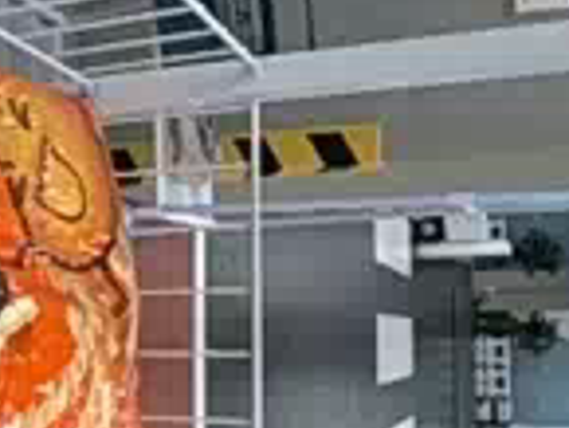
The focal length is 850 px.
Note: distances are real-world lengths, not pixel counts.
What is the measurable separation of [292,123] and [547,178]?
23.51 inches

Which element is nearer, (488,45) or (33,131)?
(33,131)

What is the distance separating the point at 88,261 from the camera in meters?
0.279

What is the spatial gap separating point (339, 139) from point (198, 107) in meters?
1.733

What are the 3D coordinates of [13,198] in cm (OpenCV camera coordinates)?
(-8.2, -0.5, 25.0)

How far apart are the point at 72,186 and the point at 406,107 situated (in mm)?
1814

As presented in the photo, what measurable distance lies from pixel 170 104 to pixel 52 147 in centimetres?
9.8

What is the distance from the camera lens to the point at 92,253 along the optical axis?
0.932 feet

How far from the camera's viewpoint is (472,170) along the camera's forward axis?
1996mm

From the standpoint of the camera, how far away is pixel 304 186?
6.976 feet

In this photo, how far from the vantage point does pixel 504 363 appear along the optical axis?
6813mm

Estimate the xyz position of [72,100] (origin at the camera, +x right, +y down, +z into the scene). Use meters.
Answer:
(-0.081, -0.043, 0.319)

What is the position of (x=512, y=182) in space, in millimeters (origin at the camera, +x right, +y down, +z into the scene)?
(494, -66, 1970)

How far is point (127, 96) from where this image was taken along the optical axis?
0.381m

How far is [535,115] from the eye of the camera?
6.450 feet

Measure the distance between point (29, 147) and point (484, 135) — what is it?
180.5 centimetres

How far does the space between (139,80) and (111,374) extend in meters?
0.155

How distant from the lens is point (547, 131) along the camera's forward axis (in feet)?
6.418

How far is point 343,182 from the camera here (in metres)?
2.094
